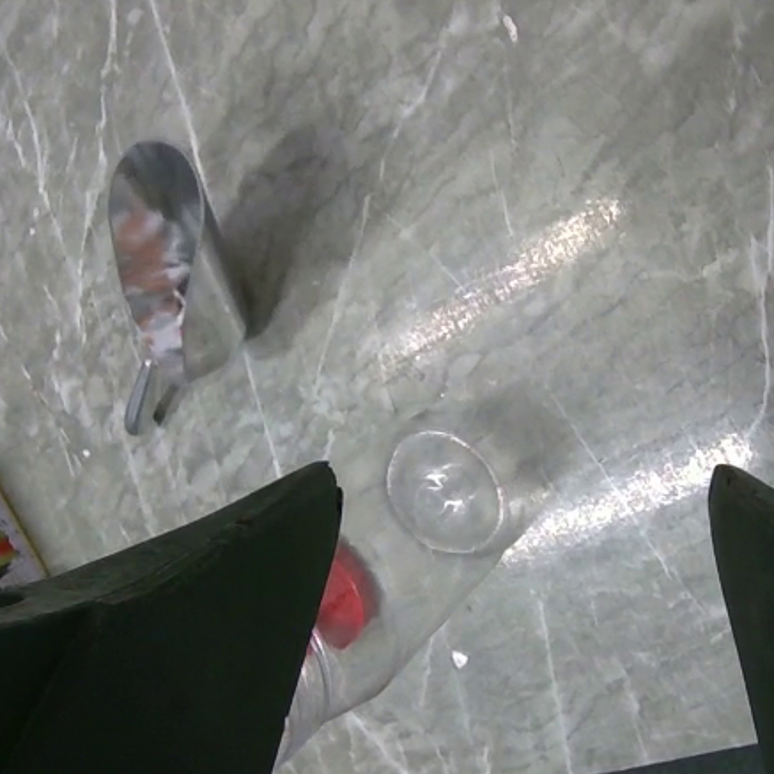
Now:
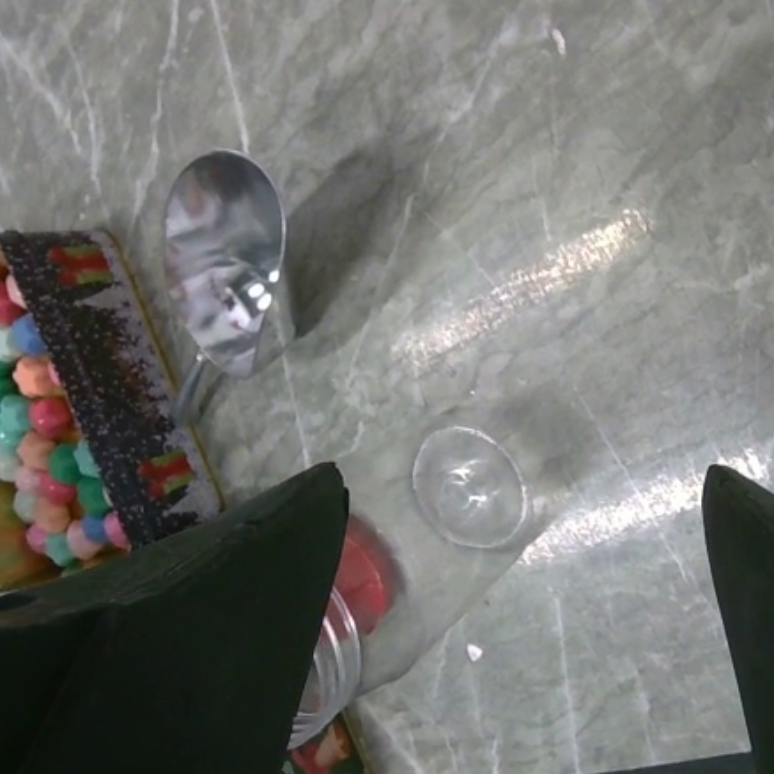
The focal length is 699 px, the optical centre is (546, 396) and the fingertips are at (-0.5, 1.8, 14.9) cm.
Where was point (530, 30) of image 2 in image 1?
[480, 18]
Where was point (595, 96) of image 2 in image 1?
[551, 84]
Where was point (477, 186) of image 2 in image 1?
[435, 183]
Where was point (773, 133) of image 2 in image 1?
[734, 114]
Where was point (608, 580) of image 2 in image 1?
[590, 580]
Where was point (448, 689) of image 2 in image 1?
[435, 698]
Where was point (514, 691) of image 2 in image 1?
[502, 697]
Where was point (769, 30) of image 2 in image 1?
[725, 8]
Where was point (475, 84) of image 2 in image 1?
[427, 76]
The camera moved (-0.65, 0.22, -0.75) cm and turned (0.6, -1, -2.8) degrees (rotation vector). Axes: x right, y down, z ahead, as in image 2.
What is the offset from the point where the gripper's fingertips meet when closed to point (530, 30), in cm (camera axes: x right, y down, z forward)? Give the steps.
In image 1: (480, 18)
Lens distortion: small
Corrected for the turn = (480, 18) rotated by (-0.6, 1, 2.8) degrees = (511, 25)
Disparity in x = 511 - 530 = -19 px
Pixels from centre = 511 - 546 = -35 px
Depth = (focal length * move right - pixels from centre * move ahead) / disparity = (699 * (-0.65) - (-35) * (-0.75)) / (-19) = (-454.35 - 26.25) / (-19) = -480.6 / (-19) = 25.3 cm
Right of the camera: about -0.6 cm
Down from the camera: about -13.4 cm
From the fingertips = (right, down, depth) - fingertips = (-0.6, -13.4, 25.3) - (-0.5, 1.8, 14.9) = (-0.1, -15.2, 10.4) cm
Would closing now pinch that exact spot? no
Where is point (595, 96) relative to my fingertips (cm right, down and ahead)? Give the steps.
In image 1: (551, 84)
Lens distortion: small
Corrected for the turn = (551, 84) rotated by (-0.6, 1, 2.8) degrees = (578, 94)
Disparity in x = 578 - 595 = -17 px
Pixels from centre = 578 - 546 = 32 px
Depth = (focal length * move right - pixels from centre * move ahead) / disparity = (699 * (-0.65) - 32 * (-0.75)) / (-17) = (-454.35 - (-24)) / (-17) = -430.35 / (-17) = 25.3 cm
Right of the camera = (x - centre x) * depth / focal length = (595 - 546) * 25.3 / 699 = 1.8 cm
Down from the camera = (y - centre y) * depth / focal length = (96 - 396) * 25.3 / 699 = -10.9 cm
From the fingertips = (right, down, depth) - fingertips = (1.8, -10.9, 25.3) - (-0.5, 1.8, 14.9) = (2.3, -12.7, 10.4) cm
Would closing now pinch that exact spot? no
